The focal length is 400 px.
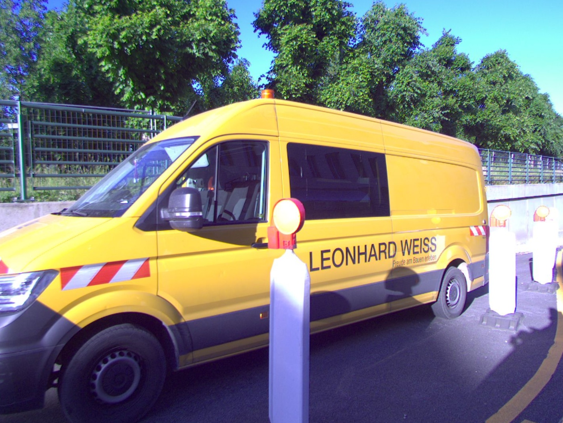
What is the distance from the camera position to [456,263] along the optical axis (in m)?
5.56

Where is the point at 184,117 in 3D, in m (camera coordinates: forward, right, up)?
(3.92, -0.97, 0.90)

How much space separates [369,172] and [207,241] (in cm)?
223

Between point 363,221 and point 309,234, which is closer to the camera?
point 309,234

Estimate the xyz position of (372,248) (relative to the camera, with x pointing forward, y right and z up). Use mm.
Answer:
(4297, 983, -378)

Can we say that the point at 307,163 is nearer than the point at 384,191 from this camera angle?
Yes

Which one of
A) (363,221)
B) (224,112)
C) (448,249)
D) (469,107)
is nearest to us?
(224,112)

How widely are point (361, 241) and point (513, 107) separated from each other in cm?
3780

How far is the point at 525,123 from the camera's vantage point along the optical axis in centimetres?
2932

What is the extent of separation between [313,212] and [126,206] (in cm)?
171

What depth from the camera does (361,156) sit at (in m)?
4.35

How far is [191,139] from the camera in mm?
3266

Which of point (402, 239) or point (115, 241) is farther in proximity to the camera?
point (402, 239)

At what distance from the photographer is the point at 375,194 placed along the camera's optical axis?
4420 millimetres

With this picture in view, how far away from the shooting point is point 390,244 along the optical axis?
179 inches

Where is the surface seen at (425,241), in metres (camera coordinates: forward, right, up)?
(4.98, 1.80, -0.36)

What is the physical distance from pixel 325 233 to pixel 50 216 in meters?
2.54

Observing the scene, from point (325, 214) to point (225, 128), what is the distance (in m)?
1.28

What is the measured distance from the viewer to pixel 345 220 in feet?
13.3

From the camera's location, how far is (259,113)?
3533mm

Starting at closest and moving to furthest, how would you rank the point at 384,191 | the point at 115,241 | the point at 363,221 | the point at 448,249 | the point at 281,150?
the point at 115,241 → the point at 281,150 → the point at 363,221 → the point at 384,191 → the point at 448,249

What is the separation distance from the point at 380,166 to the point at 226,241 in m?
2.21

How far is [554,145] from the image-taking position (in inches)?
1809
